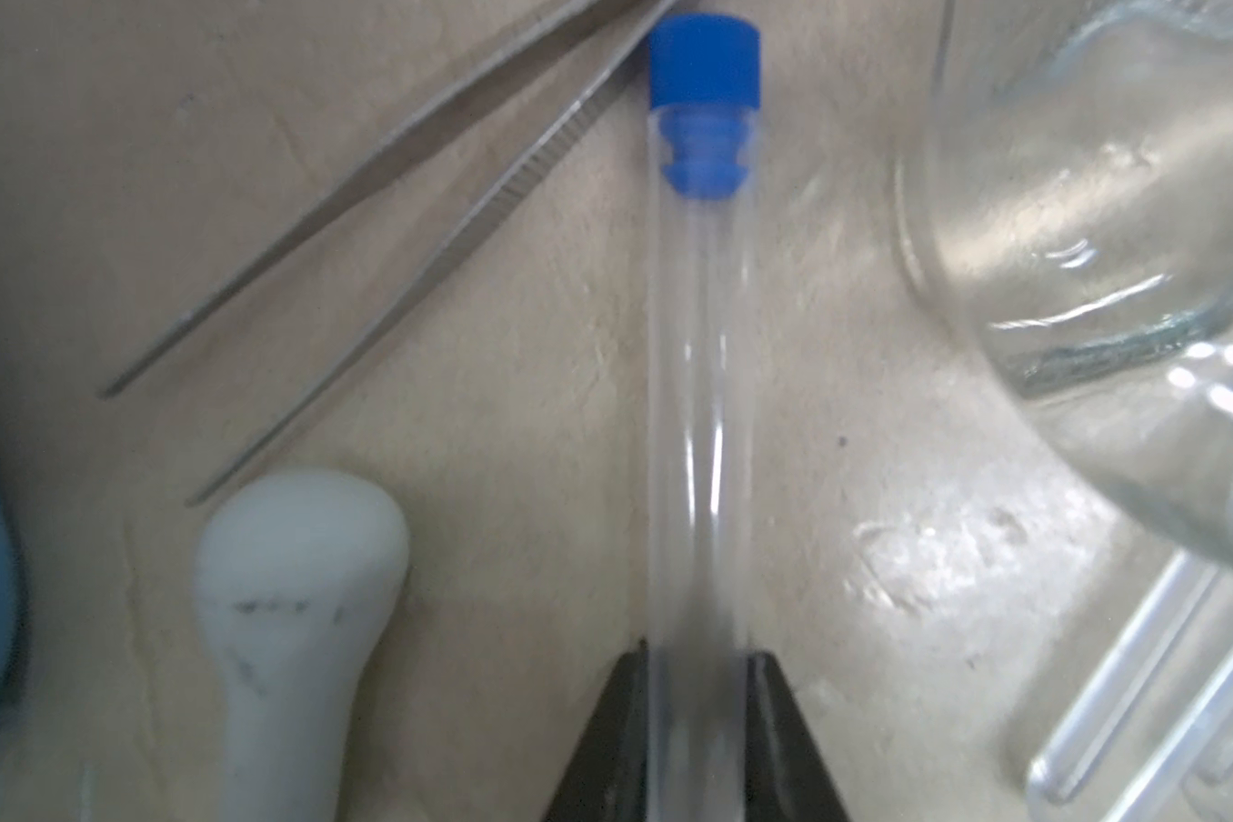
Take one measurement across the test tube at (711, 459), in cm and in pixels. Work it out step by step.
Actual span ≈ 1.6 cm
Edge pixels: (648, 459), (750, 460)
Span in pixels = √((750 - 648)² + (460 - 459)²) = 102 px
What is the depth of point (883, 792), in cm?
9.9
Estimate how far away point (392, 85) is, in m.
0.09
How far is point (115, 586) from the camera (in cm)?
9.7
